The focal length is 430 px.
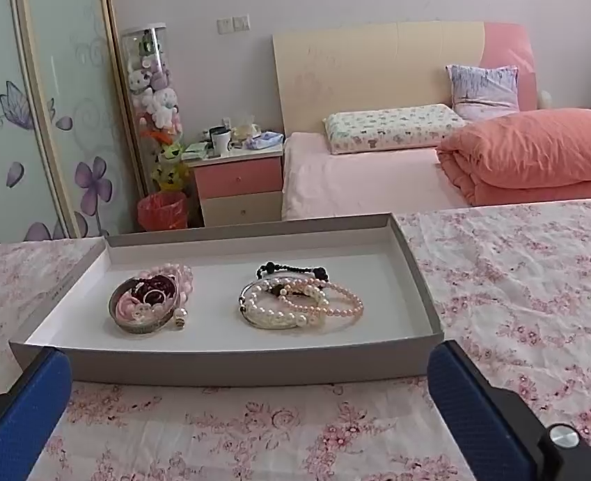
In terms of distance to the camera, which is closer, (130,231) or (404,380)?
(404,380)

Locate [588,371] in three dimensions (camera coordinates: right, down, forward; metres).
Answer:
(0.211, 0.094, 0.244)

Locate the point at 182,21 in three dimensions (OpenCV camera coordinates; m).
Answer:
(-0.599, -1.199, 2.076)

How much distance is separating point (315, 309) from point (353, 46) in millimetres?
2066

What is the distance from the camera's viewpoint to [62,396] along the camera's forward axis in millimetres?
96

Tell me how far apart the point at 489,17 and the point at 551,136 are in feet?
4.519

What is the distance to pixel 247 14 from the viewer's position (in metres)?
2.072

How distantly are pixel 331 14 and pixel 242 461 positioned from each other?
2.286 meters

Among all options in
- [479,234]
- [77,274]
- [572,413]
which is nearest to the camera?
[572,413]

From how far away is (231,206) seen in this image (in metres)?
2.144

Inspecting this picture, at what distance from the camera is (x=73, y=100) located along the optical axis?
66.51 inches

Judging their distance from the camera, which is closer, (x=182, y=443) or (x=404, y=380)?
(x=182, y=443)

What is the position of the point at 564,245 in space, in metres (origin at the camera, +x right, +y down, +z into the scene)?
(0.297, 0.008, 0.405)

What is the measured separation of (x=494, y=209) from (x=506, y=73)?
195.7cm

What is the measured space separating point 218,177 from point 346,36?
99.7 cm

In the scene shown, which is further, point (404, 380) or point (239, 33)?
point (239, 33)

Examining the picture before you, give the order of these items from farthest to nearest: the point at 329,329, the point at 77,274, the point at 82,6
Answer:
the point at 82,6 > the point at 77,274 > the point at 329,329

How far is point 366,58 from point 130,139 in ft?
4.602

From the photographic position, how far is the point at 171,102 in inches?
83.18

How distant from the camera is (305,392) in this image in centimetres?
27.5

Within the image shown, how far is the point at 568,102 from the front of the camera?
87.93 inches

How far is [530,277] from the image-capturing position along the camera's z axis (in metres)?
0.363

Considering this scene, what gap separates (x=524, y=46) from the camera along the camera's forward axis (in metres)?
2.026
